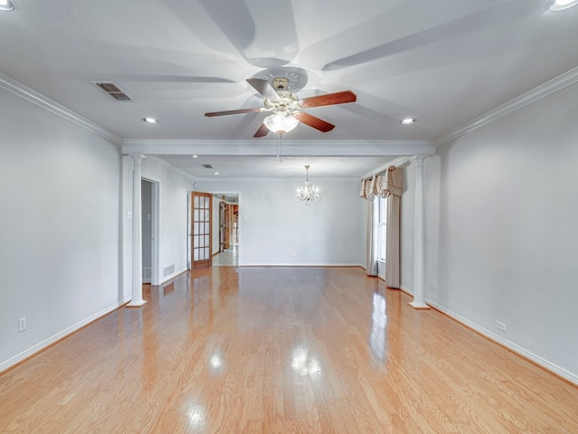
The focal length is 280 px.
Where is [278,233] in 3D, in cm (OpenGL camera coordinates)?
(-30, -46, -788)

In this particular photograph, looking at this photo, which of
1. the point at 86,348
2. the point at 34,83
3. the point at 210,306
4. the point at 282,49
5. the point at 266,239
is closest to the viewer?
the point at 282,49

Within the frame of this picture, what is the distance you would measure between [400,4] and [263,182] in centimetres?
639

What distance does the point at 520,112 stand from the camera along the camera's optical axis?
9.66ft

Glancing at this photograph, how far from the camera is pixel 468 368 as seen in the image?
8.64 feet

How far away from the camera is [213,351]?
9.28 feet

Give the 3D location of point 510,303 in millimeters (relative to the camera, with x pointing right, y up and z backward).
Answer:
(2310, -905, -3056)

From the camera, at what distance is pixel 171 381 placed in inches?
90.1

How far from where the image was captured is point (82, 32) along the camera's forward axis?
1734 millimetres

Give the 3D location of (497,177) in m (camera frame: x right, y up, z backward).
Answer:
(2.30, 0.44, -3.23)

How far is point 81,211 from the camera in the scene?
3.29m

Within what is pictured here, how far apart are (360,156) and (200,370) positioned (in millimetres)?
3618

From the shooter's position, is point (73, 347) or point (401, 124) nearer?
point (73, 347)

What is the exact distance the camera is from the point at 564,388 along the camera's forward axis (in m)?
2.34

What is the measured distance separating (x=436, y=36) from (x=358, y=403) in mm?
2598

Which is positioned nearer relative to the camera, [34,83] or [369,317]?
[34,83]

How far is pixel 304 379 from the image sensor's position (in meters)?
2.37

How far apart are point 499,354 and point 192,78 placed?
392 cm

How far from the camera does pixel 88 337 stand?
10.0 feet

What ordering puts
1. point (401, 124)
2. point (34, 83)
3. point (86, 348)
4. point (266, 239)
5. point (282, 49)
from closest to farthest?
point (282, 49) < point (34, 83) < point (86, 348) < point (401, 124) < point (266, 239)

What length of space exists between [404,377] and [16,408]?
2975 millimetres

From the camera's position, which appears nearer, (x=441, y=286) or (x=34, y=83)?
(x=34, y=83)

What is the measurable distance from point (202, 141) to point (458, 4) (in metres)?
3.44
